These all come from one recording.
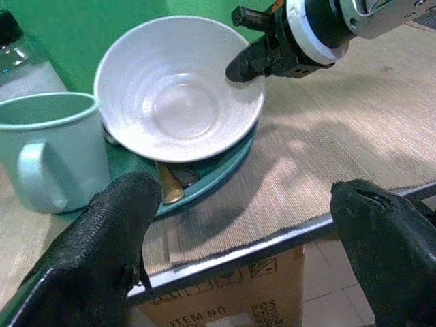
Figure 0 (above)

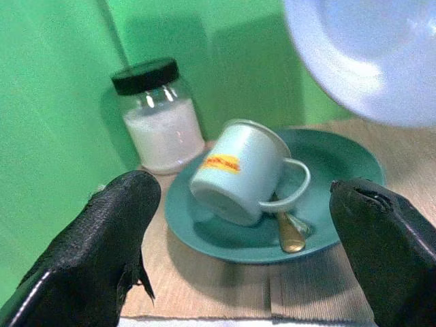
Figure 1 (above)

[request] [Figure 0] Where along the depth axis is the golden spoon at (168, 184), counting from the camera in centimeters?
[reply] The depth is 24.2 centimeters.
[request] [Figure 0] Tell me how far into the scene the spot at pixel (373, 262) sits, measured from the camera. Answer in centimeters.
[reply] It's about 7.5 centimeters away.
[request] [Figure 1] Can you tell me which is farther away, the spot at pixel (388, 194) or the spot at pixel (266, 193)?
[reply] That would be the spot at pixel (266, 193).
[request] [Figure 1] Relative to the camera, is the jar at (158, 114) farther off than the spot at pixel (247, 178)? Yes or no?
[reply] Yes
